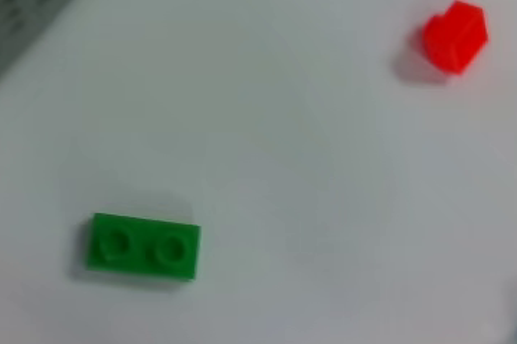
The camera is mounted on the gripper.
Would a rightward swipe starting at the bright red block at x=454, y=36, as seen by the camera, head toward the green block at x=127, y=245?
No.
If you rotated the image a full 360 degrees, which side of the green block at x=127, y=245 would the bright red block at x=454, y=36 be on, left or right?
Right.
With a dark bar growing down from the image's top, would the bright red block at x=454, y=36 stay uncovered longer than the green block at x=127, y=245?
No.
